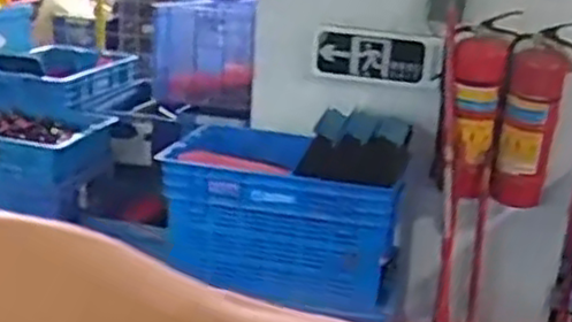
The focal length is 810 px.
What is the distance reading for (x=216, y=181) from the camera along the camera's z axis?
6.204 ft

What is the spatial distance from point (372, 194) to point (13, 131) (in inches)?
54.16

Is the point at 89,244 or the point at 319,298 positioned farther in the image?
the point at 319,298

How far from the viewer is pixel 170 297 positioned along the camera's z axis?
0.355 metres

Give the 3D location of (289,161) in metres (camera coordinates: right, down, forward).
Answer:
(0.009, 0.002, 2.171)

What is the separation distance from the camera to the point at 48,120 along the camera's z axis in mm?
2862

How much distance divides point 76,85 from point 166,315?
8.503ft

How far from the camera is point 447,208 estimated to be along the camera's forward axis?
195.6cm

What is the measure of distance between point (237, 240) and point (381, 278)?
0.356 m

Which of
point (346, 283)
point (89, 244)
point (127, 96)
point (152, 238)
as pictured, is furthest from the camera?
point (127, 96)

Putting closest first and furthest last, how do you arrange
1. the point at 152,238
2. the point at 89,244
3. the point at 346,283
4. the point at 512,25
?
the point at 89,244
the point at 512,25
the point at 346,283
the point at 152,238

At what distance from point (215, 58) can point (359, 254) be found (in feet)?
3.522

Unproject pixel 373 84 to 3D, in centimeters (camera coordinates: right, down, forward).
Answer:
(21.8, -19.0, 202.3)

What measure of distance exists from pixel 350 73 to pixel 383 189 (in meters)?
0.370

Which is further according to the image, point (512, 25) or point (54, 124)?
point (54, 124)

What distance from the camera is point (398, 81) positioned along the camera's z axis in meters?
2.001

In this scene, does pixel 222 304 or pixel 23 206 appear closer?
pixel 222 304

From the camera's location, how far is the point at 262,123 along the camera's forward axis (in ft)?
8.124

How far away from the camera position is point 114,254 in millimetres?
350

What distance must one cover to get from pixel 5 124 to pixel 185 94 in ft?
1.922

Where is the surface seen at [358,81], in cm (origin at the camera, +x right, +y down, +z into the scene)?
(18.0, -19.8, 201.9)

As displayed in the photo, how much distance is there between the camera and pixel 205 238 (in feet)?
6.469

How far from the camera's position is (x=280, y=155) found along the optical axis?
219.9 centimetres
